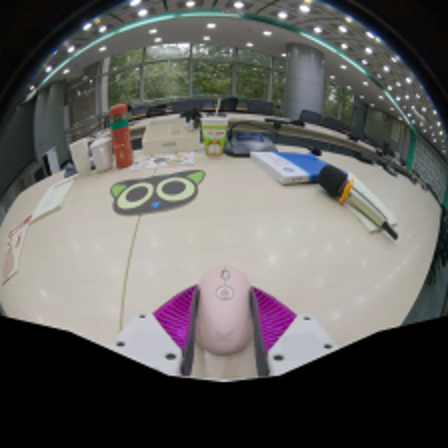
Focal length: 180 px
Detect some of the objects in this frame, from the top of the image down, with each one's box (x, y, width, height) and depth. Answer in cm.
black chair: [218, 98, 20, 14]; 235.1 cm
black chair: [248, 100, 26, 16]; 269.2 cm
red bottle: [108, 104, 26, 64]; 38.0 cm
black chair: [146, 104, 22, 14]; 213.2 cm
black chair: [300, 110, 22, 16]; 274.6 cm
black chair: [322, 116, 20, 16]; 293.9 cm
white paper cup: [202, 116, 26, 40]; 46.2 cm
black electronic device: [264, 118, 40, 12]; 152.3 cm
black electronic device: [224, 132, 54, 24]; 58.0 cm
white paper cup: [90, 138, 22, 34]; 41.6 cm
black microphone: [318, 164, 80, 76]; 35.3 cm
cat face mouse pad: [110, 170, 96, 46]; 35.9 cm

